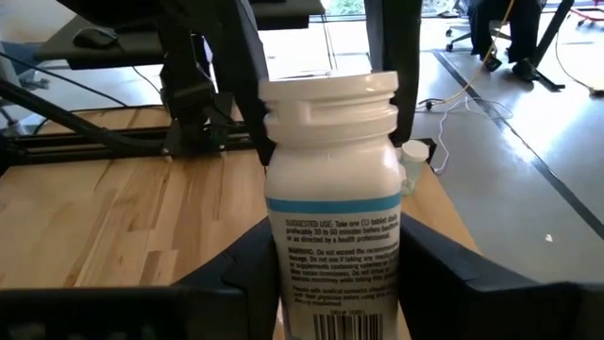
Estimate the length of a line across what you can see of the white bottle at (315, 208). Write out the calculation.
Actual size ≈ 3.3 cm
Opposite edges: (269, 210), (399, 205)
Size in pixels = √((399 - 269)² + (210 - 205)²) = 130 px
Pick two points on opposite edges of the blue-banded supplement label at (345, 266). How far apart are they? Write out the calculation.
Actual size ≈ 3.1 cm
Opposite edges: (280, 266), (397, 266)
Size in pixels = 397 - 280 = 117 px
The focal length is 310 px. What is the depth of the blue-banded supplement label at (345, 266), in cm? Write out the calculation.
Depth = focal length × actual size / size in pixels = 310 × 3.1 / 117 = 8.2 cm
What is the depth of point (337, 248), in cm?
7.7
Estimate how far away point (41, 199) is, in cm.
52.1
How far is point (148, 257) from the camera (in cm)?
44.6
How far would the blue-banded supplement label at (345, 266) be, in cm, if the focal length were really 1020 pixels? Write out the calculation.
Depth = focal length × actual size / size in pixels = 1020 × 3.1 / 117 = 27.0 cm
